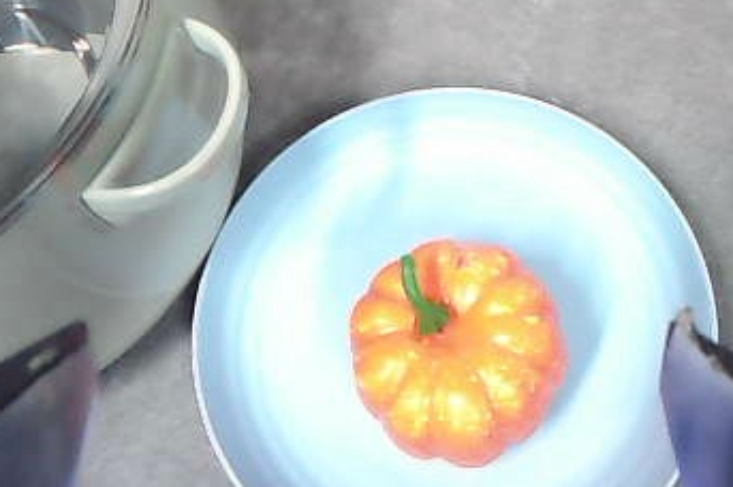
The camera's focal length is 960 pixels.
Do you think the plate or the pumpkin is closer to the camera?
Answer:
The pumpkin.
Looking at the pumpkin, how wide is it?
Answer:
3in.
